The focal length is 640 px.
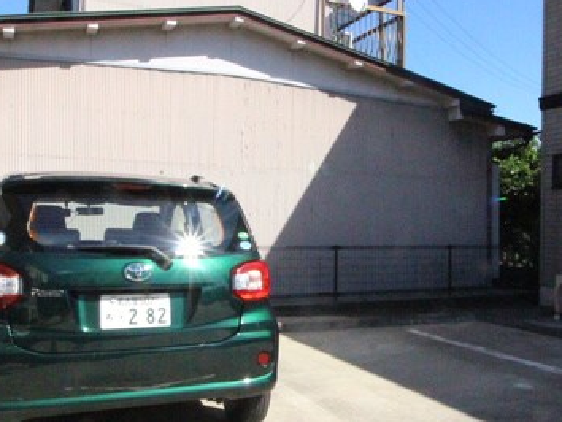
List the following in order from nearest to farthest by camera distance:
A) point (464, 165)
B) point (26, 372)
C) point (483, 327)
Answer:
point (26, 372)
point (483, 327)
point (464, 165)

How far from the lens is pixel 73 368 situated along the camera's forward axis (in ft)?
10.5

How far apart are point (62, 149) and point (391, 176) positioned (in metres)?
5.23

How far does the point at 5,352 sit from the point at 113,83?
663 centimetres

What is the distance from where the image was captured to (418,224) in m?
11.1

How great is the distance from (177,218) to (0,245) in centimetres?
89

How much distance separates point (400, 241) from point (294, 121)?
9.14 feet

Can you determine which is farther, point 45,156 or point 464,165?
point 464,165

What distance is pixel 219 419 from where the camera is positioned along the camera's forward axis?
4321mm

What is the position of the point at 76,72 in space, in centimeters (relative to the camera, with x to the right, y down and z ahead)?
(-275, -189, 906)

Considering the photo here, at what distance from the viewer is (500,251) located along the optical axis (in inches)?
493

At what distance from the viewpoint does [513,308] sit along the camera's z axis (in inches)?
373

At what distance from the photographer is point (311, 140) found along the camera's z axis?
10.4m

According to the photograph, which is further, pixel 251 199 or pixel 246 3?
pixel 246 3

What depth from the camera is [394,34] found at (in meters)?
14.8

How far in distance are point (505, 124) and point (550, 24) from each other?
8.18ft

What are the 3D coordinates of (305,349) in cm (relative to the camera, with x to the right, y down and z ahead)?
(27, 149, 686)

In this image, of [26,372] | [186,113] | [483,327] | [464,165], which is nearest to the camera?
[26,372]

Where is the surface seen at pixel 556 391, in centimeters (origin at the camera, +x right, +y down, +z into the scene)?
(221, 144, 494)

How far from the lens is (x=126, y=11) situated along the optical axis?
896cm

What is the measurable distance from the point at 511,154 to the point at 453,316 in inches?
277

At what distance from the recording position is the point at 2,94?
8.71 m

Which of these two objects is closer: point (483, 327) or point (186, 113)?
point (483, 327)
